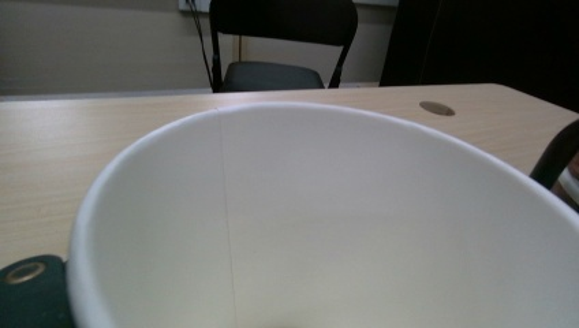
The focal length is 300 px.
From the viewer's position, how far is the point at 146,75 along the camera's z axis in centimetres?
133.0

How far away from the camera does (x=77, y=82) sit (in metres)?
1.266

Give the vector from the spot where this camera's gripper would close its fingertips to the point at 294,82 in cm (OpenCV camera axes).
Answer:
(0.7, -31.3, 99.9)

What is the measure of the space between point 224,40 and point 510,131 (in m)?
1.286

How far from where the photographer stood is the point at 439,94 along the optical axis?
469 millimetres

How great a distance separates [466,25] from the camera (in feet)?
3.930

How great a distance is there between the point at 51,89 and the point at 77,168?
54.36 inches

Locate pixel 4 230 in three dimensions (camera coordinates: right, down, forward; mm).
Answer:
(-166, 38, 172)

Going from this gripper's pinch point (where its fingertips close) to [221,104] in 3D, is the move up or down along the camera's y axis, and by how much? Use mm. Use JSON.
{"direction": "up", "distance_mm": 78}

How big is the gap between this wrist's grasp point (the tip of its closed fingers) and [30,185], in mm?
209

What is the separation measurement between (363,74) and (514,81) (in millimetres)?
777

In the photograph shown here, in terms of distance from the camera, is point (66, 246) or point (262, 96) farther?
point (262, 96)

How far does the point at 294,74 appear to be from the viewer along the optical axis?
1190mm

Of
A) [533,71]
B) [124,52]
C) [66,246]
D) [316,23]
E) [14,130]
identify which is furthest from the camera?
[124,52]

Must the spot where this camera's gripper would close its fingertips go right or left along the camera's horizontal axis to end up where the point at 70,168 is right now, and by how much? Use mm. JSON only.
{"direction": "left", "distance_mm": 175}

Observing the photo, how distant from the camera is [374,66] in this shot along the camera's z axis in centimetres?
169.7

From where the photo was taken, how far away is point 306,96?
1.307 ft

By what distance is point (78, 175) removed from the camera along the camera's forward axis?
0.218 m

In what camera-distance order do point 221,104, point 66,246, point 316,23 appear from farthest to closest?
point 316,23 > point 221,104 > point 66,246

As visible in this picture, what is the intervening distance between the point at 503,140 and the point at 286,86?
2.631 feet

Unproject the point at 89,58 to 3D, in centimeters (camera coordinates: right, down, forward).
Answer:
(-83.8, -44.4, 122.9)

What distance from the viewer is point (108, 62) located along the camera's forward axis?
125.7 cm

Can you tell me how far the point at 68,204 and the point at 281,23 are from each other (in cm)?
82.0

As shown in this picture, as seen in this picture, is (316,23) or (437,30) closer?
(316,23)

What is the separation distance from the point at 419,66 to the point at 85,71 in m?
1.496

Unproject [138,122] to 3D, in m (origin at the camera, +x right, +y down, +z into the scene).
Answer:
(-0.150, -0.042, 0.292)
